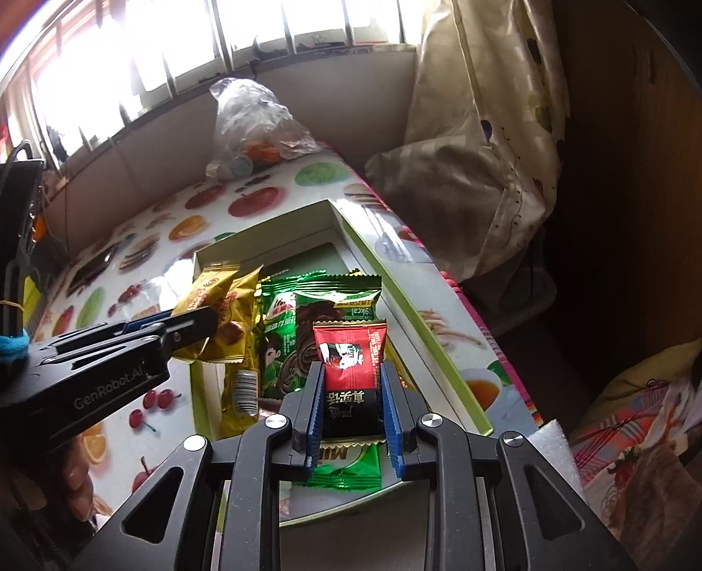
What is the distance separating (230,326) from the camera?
0.160 m

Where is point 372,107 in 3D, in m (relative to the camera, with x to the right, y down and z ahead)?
(0.055, -0.460, 0.529)

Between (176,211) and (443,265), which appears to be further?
(443,265)

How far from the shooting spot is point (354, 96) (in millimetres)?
503

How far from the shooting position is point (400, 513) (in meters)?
0.109

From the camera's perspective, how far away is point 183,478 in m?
0.049

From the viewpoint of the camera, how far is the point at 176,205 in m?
0.443

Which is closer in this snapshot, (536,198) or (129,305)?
(129,305)

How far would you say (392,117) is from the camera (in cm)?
55.4

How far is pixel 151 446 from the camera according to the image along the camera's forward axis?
14.9cm

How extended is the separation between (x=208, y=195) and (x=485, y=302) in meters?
0.617

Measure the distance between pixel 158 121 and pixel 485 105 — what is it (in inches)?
27.02

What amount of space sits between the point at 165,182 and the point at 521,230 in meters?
0.784

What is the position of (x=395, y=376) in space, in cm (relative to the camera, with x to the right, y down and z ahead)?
(1.9, 3.2, 10.7)

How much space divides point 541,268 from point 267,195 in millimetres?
609

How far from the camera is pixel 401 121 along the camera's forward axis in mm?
565

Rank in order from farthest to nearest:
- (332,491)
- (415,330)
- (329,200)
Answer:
1. (329,200)
2. (415,330)
3. (332,491)
